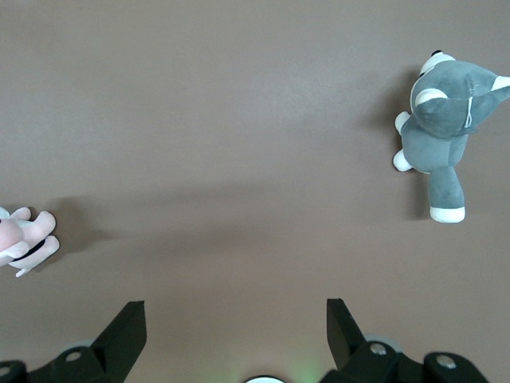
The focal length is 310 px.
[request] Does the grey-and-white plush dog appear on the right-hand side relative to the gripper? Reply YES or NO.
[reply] YES
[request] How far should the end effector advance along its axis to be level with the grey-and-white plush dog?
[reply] about 0.289m
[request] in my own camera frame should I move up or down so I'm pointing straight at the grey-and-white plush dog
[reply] up
